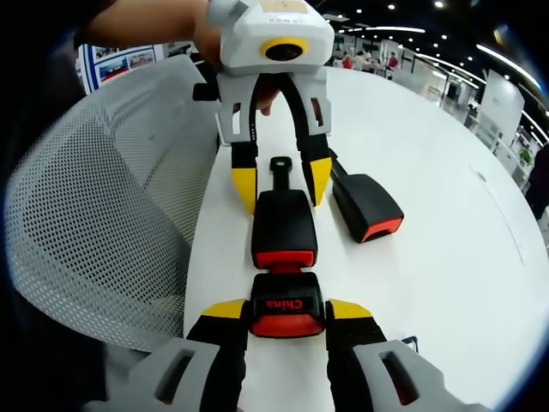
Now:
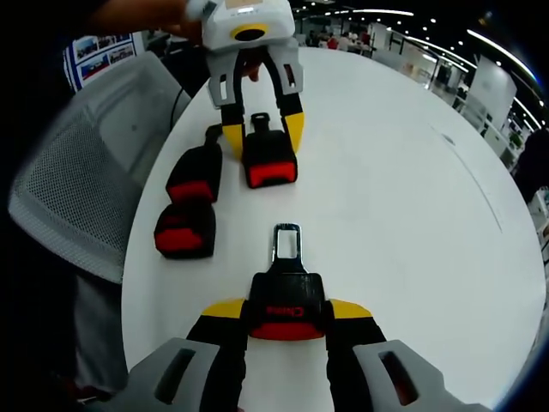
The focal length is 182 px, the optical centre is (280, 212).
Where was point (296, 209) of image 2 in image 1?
[389, 266]
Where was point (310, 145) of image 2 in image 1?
hidden
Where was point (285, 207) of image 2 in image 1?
[379, 265]
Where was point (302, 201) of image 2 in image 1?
[392, 257]
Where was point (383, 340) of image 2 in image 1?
on the gripper
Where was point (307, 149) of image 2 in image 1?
hidden
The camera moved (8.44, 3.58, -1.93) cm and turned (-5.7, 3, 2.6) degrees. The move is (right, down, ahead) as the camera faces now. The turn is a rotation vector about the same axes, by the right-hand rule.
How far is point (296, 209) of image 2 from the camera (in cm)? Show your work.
Match in image 1: (389, 266)
Lens distortion: too large to triangulate
Depth by eye ≈ 17.8 cm
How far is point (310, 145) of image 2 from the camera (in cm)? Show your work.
Match in image 1: hidden, so can't triangulate
Depth by eye ≈ 23.3 cm
